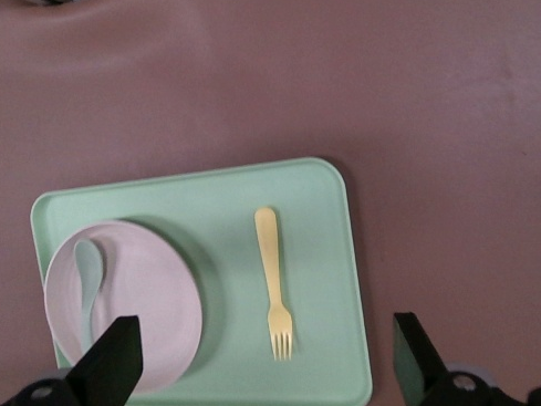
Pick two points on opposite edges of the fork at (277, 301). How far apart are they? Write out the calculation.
Real span ≈ 16.5 cm
Endpoints: (265, 206), (285, 359)
Span in the image = sqrt((285 - 265)^2 + (359 - 206)^2) = 154 px
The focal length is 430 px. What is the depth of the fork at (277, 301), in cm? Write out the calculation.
Distance from the camera = focal length * real span / span in the image = 430 * 16.5 / 154 = 46.1 cm
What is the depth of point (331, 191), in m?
0.426
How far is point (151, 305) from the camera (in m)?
0.483
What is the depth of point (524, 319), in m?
0.394
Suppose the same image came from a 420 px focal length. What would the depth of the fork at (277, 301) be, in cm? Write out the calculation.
Distance from the camera = focal length * real span / span in the image = 420 * 16.5 / 154 = 45.0 cm
